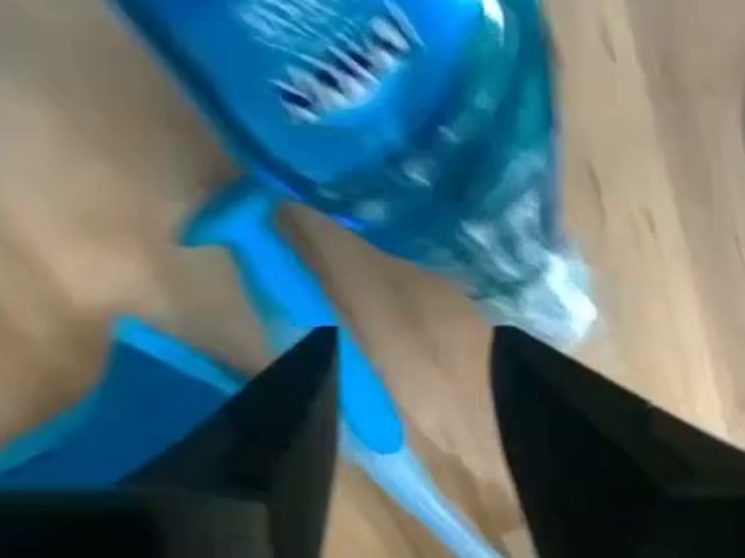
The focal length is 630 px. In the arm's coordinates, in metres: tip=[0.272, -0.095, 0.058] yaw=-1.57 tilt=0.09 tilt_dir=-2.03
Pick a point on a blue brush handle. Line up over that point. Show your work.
Blue brush handle: pixel (368, 401)
Spot straight below the gripper: (399, 262)
Gap right in the image ≈ -0.005 m
Gap up in the image ≈ -0.055 m
Image right, in the arm's axes = (cos(yaw), sin(yaw)) = (cos(-1.57), sin(-1.57)) = (0.001, -1.000)
Image up, in the arm's axes = (-sin(yaw), cos(yaw)) = (1.000, 0.001)
Move = gap right × image right + gap up × image up = -0.005 × (0.001, -1.000) + (-0.055) × (1.000, 0.001) = (-0.055, 0.005) m
New position = tip + move = (0.272, -0.095) + (-0.055, 0.005) = (0.217, -0.090) m
Distance to move = √((-0.055)² + 0.005²) = 0.055 m
Lined up before moving (within 0.02 m)? 0.055 ≥ 0.02, so no
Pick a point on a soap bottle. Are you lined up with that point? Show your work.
Soap bottle: pixel (372, 49)
Spot straight below the gripper: (399, 262)
Gap right in the image ≈ -0.008 m
Gap up in the image ≈ 0.048 m
Image right, in the arm's axes = (cos(yaw), sin(yaw)) = (cos(-1.57), sin(-1.57)) = (0.001, -1.000)
Image up, in the arm's axes = (-sin(yaw), cos(yaw)) = (1.000, 0.001)
Move = gap right × image right + gap up × image up = -0.008 × (0.001, -1.000) + 0.048 × (1.000, 0.001) = (0.048, 0.008) m
New position = tip + move = (0.272, -0.095) + (0.048, 0.008) = (0.320, -0.087) m
Distance to move = √(0.048² + 0.008²) = 0.049 m
Lined up (within 0.02 m)? 0.049 ≥ 0.02, so no
